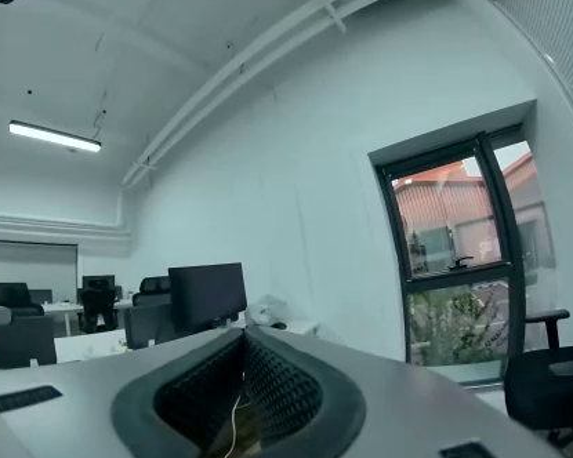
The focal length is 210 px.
A string stretched from pixel [198, 69] to pixel [138, 124] would measure 1.4 metres.
The straight-line distance between pixel [303, 77] and pixel [78, 211] is 3.9 metres.
The picture puts pixel [78, 211] at a depth of 2.4 metres.
Of pixel [267, 111] and pixel [138, 124], the one with the larger depth is pixel [138, 124].
